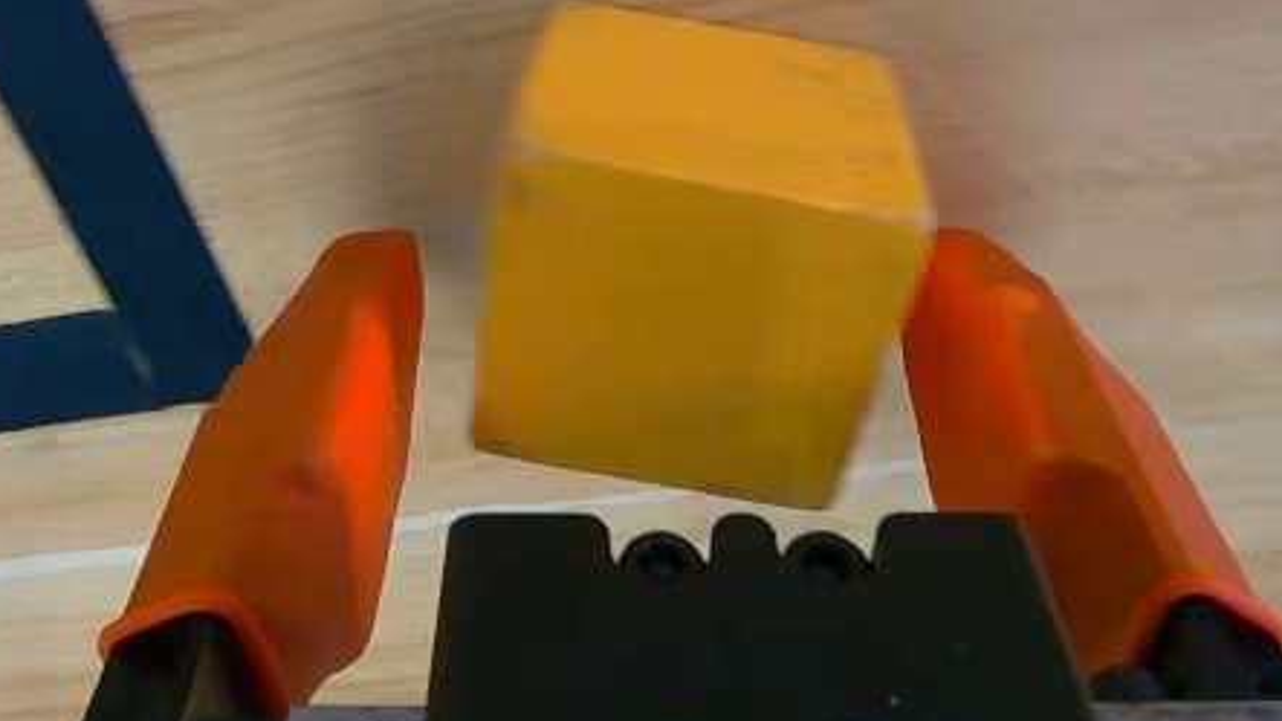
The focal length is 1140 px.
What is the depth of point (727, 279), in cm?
11.1
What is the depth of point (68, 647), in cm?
21.1
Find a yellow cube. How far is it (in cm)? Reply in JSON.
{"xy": [713, 221], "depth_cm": 10.8}
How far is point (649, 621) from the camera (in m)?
0.074
